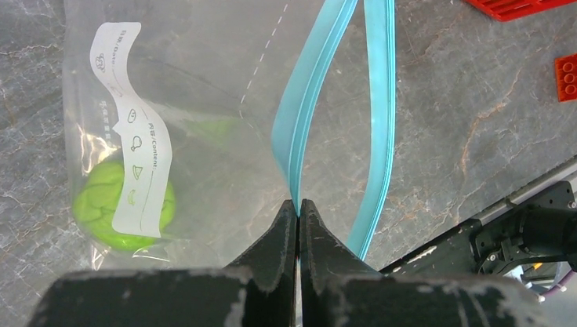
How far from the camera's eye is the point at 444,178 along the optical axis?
0.410 m

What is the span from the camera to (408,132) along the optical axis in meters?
0.395

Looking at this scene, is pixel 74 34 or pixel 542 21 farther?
pixel 542 21

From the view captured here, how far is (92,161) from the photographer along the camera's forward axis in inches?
11.49

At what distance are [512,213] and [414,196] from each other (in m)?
0.156

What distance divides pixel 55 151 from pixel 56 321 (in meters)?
0.304

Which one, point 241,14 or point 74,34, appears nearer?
point 74,34

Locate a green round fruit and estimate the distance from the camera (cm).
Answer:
(107,208), 28.8 cm

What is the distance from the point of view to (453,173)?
41.5 centimetres

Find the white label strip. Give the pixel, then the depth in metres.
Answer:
[134,129], 0.300 metres

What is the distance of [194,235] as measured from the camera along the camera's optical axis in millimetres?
317

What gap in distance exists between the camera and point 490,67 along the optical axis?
438mm

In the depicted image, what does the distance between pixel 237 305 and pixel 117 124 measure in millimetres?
304

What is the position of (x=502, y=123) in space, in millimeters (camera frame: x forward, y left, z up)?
(443, -289, 54)

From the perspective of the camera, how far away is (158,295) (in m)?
0.033

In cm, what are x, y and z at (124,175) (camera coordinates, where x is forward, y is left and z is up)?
(29.4, 14.0, -1.0)

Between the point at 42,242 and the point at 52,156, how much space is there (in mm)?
70

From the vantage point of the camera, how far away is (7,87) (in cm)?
27.4
